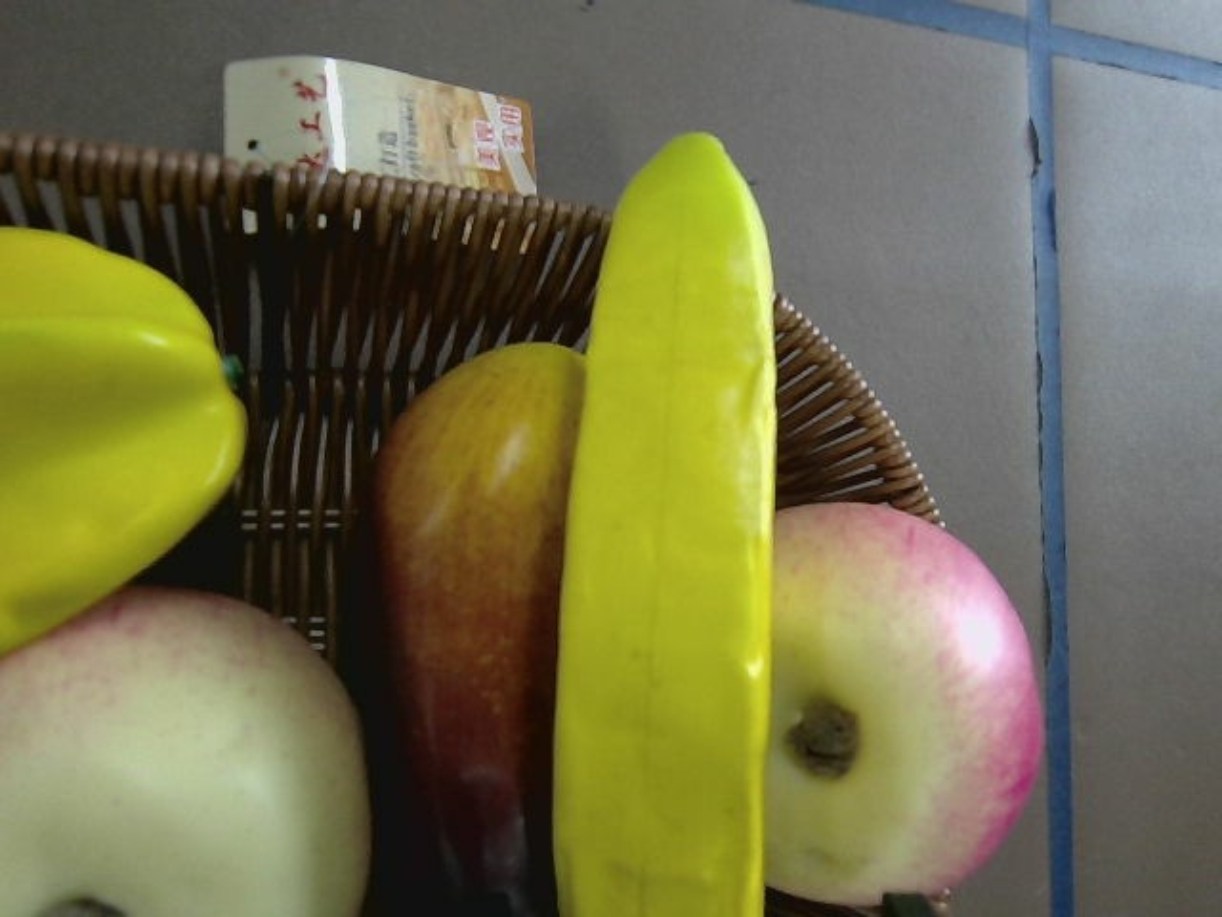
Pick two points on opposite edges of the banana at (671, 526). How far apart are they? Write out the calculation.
Physical size ≈ 3.2 cm
Edge pixels: (568, 524), (772, 528)
Size in pixels = sqrt((772 - 568)^2 + (528 - 524)^2) = 204 px
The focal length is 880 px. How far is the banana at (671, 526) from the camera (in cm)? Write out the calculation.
Distance = focal length * physical size / size in pixels = 880 * 3.2 / 204 = 13.8 cm
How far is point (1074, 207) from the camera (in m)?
0.29
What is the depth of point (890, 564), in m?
0.17
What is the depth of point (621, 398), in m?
0.14
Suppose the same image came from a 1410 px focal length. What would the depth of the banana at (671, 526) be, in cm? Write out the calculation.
Distance = focal length * physical size / size in pixels = 1410 * 3.2 / 204 = 22.1 cm
